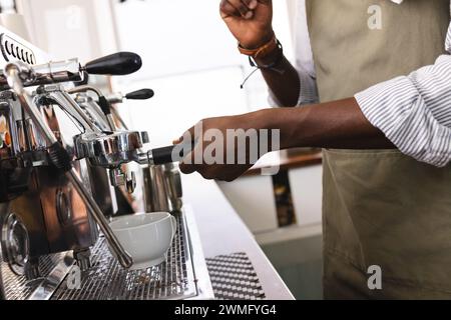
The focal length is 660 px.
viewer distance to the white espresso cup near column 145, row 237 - 101 centimetres
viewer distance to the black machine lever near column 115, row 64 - 96 centimetres
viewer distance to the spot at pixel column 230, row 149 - 95 centimetres
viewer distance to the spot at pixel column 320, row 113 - 99 centimetres
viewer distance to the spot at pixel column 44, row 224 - 103 centimetres
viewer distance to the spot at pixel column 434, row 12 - 115 centimetres
